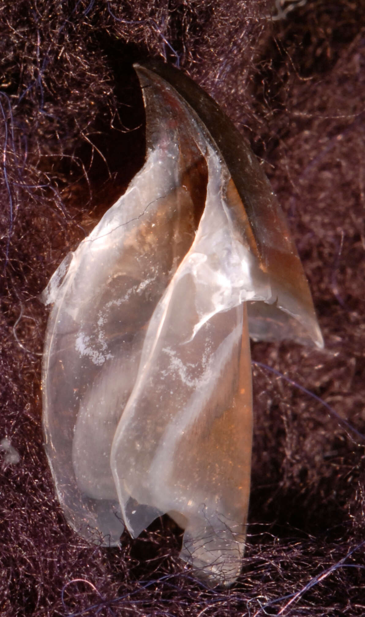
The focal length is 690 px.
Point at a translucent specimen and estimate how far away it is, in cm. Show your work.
Location: (172, 335)
Endpoints: (135, 535), (201, 90)
Span in the image = √((201 − 135)² + (535 − 90)²) = 450 px
Physical span ≈ 1.2 cm
Distance from the camera = focal length × physical span / span in the image = 690 × 1.2 / 450 = 1.8 cm
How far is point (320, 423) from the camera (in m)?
0.021
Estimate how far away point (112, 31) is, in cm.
2.0
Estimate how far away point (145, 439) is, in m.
0.018
